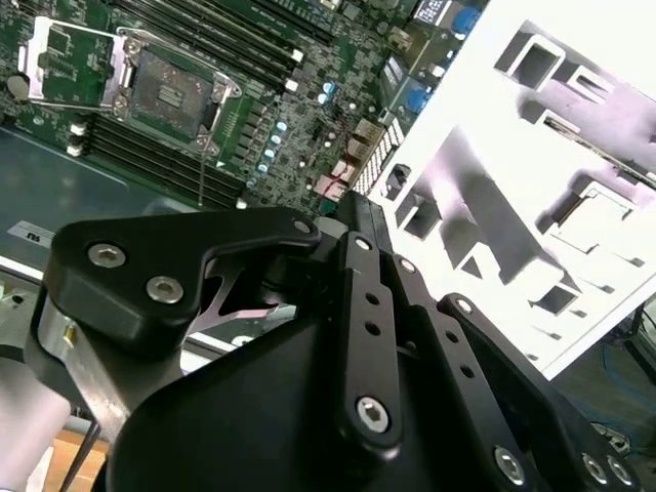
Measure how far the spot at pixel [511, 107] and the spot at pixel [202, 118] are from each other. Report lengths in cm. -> In the real scene, the spot at pixel [511, 107] and the spot at pixel [202, 118] are separated by 26.0 centimeters, point to point.
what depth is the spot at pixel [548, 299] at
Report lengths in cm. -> From the viewpoint of this photo, the spot at pixel [548, 299] is 41.4 centimeters away.
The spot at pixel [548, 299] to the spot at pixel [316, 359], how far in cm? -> The distance from the spot at pixel [548, 299] to the spot at pixel [316, 359] is 40.6 centimeters.
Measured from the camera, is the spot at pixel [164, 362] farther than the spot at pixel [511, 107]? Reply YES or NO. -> NO.
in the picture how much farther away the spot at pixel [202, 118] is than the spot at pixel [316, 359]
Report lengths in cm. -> Behind the spot at pixel [316, 359], at a greater camera distance, sits the spot at pixel [202, 118], by 25.8 centimeters.
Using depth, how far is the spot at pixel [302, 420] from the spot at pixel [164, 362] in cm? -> From the spot at pixel [302, 420] to the spot at pixel [164, 362] it is 2.8 centimeters.
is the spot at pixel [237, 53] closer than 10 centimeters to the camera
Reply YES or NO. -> NO.
